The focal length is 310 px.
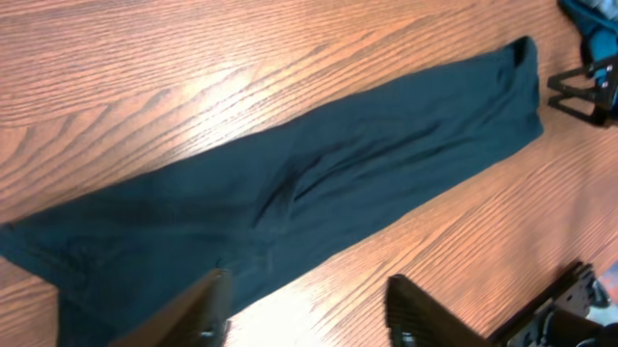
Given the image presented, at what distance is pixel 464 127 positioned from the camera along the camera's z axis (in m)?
0.443

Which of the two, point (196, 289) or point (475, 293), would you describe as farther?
point (475, 293)

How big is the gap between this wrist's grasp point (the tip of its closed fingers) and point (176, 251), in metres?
0.255

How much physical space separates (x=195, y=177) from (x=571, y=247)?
65.5 cm

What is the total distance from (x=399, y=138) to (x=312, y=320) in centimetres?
25.0

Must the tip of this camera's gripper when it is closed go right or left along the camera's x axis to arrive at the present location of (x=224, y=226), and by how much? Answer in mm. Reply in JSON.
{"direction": "left", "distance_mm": 88}

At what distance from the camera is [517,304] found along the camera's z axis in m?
0.513

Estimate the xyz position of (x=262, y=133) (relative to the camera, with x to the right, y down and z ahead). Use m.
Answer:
(-0.052, -0.044, 0.340)

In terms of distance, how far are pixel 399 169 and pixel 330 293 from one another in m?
0.178

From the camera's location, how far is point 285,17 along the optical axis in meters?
0.352

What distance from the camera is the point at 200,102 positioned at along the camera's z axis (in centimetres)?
32.0

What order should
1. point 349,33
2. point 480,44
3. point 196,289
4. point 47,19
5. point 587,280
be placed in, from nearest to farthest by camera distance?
point 196,289
point 47,19
point 349,33
point 480,44
point 587,280

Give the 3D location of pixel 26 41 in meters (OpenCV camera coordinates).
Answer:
(-0.242, -0.113, 0.266)

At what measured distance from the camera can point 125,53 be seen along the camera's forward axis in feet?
0.964

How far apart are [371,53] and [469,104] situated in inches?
6.60

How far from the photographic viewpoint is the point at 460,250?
18.19 inches

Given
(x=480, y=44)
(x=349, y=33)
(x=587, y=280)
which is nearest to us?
(x=349, y=33)

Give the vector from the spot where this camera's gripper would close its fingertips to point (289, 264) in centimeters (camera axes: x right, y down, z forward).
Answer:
(-2.3, 6.9, 26.2)

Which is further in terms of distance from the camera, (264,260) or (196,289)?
(264,260)

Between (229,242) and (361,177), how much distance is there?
0.172 m

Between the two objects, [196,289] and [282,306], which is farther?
[282,306]

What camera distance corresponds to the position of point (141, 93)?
0.300 m

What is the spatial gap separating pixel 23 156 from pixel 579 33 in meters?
0.823

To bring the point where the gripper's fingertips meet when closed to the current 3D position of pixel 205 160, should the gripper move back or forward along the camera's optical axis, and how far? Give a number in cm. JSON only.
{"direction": "forward", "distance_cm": 22.5}

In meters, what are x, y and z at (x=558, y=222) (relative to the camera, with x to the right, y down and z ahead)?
(0.441, 0.085, 0.551)

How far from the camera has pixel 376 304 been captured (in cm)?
40.8

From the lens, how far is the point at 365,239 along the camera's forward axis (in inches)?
15.75
